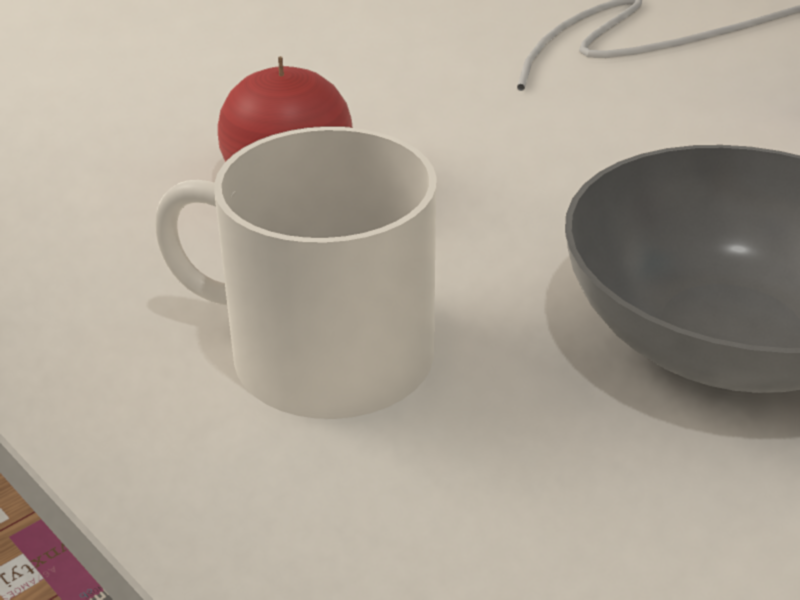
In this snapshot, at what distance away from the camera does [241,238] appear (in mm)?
471

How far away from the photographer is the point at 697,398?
52.0 cm

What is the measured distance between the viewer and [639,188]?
58.5 cm

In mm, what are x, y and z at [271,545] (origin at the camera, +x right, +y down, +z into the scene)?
(-49, 93, 454)

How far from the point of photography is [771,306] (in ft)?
1.857

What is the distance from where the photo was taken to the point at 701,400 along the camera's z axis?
51.9 centimetres

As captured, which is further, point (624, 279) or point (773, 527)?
point (624, 279)

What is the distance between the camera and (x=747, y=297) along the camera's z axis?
57.2 centimetres

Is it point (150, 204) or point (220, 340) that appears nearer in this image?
point (220, 340)

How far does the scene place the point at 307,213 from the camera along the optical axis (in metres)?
0.551

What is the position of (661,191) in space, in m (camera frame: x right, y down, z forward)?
(0.129, -0.053, 0.590)

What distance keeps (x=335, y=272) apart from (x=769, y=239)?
24.1 centimetres

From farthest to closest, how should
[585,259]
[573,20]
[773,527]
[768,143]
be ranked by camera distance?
[573,20], [768,143], [585,259], [773,527]

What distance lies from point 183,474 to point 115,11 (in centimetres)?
47.7

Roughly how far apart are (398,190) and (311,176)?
41 millimetres

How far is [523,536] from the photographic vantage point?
45.7 centimetres

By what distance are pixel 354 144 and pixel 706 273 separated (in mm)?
187

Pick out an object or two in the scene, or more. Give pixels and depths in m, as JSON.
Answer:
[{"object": "mug", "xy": [320, 293], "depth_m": 0.471}]
